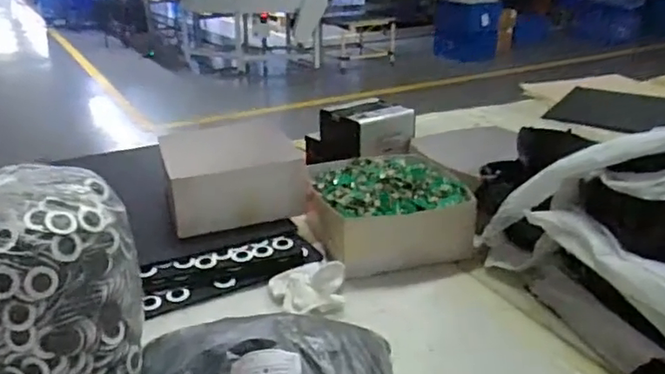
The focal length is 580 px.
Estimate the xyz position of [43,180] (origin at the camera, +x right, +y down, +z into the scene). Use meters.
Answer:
(-0.279, -0.007, 0.542)

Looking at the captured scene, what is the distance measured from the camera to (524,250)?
775mm

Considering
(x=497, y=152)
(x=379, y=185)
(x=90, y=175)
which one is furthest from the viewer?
(x=497, y=152)

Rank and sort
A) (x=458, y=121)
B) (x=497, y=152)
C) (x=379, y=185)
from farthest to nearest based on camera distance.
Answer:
(x=458, y=121) > (x=497, y=152) > (x=379, y=185)

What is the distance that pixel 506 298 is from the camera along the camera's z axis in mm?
758

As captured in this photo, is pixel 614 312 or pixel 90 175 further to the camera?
pixel 614 312

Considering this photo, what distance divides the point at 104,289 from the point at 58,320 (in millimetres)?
47

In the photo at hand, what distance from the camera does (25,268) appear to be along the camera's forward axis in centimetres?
47.3

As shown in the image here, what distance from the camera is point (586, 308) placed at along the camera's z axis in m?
0.700

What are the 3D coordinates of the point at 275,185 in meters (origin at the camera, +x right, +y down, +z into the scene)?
(-0.082, -0.003, 0.830)

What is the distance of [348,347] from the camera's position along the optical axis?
0.555m

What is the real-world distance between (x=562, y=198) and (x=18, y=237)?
59.8 cm

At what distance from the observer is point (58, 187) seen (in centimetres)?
53.5

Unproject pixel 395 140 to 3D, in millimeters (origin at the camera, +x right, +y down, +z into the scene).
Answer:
(109, -81, 1025)

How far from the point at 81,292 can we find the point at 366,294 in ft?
1.239

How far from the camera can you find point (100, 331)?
0.522 metres

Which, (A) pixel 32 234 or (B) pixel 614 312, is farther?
(B) pixel 614 312

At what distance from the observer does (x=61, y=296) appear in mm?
494

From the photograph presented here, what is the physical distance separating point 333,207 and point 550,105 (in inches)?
38.15

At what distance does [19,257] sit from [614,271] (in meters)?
0.568

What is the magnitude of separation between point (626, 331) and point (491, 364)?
0.145 meters

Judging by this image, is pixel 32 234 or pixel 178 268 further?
pixel 178 268

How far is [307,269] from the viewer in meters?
0.765
